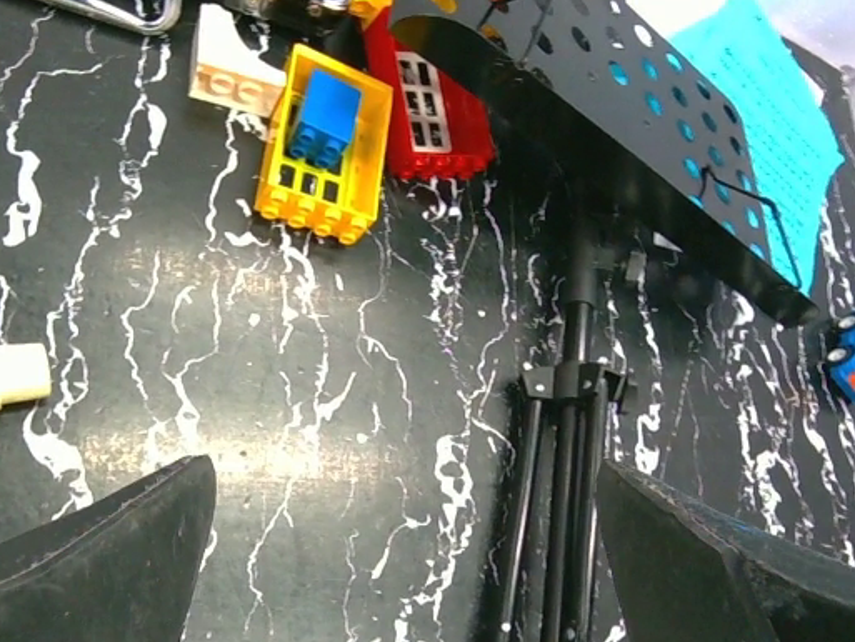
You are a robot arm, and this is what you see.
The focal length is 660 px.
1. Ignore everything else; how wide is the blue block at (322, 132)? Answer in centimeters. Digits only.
3.3
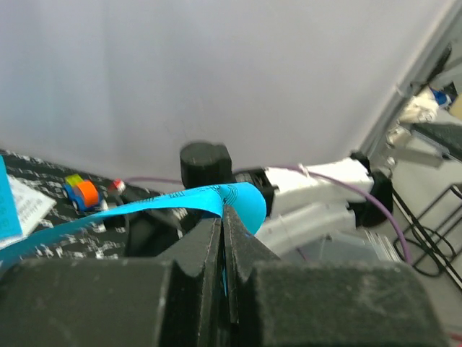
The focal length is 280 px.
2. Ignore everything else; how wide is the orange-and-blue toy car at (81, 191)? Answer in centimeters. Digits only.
6.9
